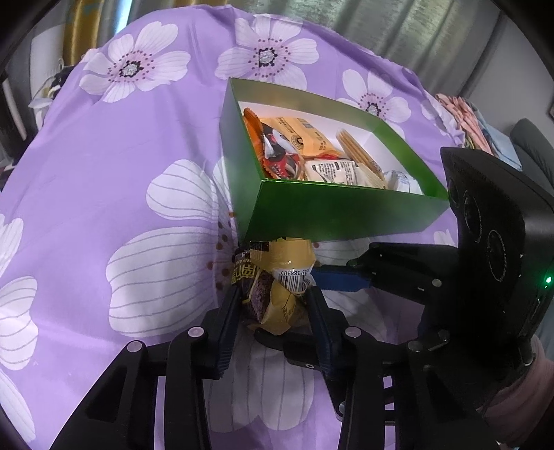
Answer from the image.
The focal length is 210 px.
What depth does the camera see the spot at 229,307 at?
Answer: 9.6cm
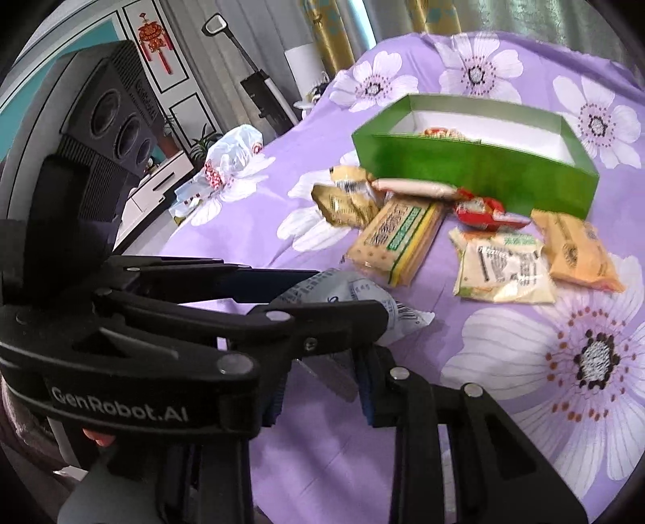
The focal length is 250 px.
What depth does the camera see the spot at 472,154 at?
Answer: 18.1cm
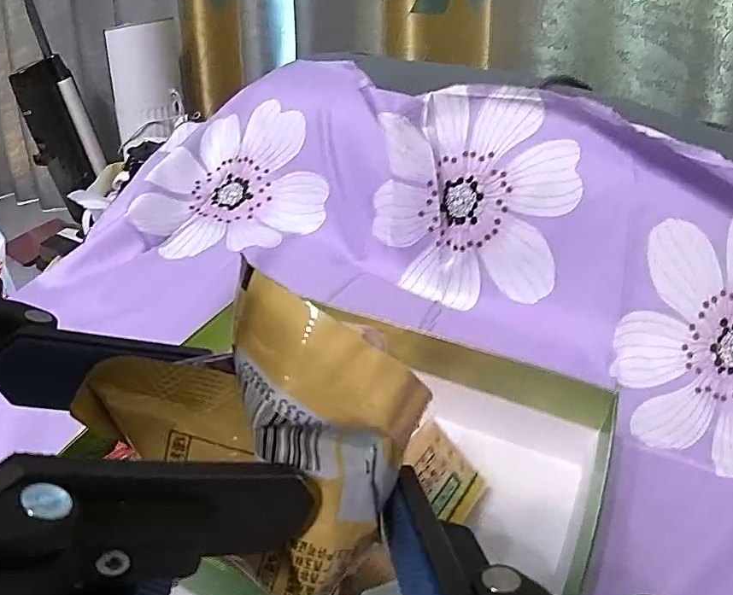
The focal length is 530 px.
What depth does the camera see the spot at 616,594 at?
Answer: 24.4cm
